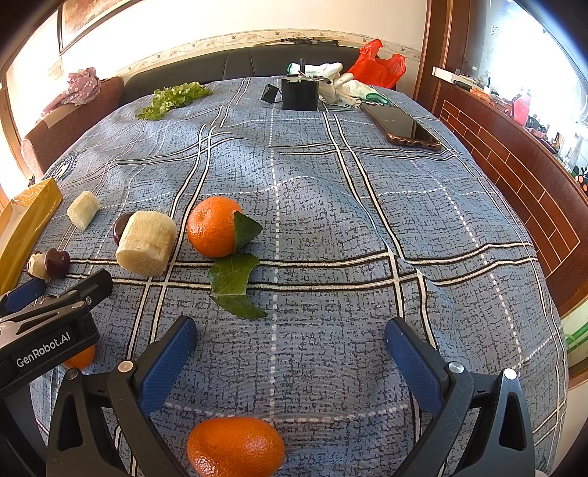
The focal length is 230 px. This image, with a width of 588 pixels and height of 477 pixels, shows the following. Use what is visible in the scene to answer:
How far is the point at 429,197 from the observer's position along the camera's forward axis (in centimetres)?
16.2

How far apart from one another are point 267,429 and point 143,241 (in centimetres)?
11.4

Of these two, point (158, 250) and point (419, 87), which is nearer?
point (158, 250)

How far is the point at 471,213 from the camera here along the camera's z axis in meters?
0.136

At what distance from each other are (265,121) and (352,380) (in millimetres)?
288

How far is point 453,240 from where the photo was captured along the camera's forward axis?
0.439 feet

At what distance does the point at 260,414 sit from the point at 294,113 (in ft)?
1.038

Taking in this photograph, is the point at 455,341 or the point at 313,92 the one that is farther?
the point at 313,92

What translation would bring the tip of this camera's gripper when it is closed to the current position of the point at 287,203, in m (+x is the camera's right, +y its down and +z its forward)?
(-0.003, -0.073, 0.032)

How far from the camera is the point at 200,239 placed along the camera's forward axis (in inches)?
4.65

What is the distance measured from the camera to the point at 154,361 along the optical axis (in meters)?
0.065

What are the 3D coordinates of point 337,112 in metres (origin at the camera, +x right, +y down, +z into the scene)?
(0.071, -0.217, 0.293)

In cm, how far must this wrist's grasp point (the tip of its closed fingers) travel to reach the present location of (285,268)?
2.8

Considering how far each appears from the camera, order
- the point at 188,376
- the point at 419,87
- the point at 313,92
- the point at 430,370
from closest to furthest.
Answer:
1. the point at 430,370
2. the point at 188,376
3. the point at 313,92
4. the point at 419,87

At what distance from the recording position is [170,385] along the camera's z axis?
71 millimetres

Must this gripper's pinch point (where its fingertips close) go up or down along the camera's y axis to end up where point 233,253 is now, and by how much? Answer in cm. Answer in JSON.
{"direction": "up", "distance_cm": 3.6}

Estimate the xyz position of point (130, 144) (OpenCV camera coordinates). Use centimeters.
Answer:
(-25.3, -17.1, 25.7)

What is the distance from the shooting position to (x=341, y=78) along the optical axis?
0.276 metres

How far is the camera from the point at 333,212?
141mm

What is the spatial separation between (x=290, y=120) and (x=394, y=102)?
0.851 feet

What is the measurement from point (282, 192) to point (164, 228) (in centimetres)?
8.8

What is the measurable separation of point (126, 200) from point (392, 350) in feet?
0.819

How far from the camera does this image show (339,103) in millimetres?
324

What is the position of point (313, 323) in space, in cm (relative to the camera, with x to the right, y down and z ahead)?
(1.2, 3.6, 11.2)

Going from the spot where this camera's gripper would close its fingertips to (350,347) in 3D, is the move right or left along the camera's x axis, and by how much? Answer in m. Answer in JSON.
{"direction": "right", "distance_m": 0.028}

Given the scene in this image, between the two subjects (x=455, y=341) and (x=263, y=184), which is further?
(x=263, y=184)

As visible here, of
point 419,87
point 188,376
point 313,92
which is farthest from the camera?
point 419,87
